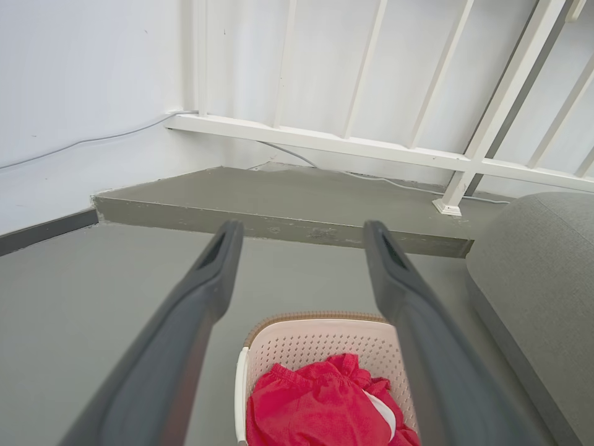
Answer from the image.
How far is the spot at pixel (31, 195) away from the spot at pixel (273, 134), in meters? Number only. 0.555
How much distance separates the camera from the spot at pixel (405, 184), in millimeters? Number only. 1062
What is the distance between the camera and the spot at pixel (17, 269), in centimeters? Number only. 59.1
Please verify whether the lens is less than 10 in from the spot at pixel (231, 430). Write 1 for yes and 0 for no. 0
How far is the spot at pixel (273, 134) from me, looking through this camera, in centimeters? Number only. 77.2
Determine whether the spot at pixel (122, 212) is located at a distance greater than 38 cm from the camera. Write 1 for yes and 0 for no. 1
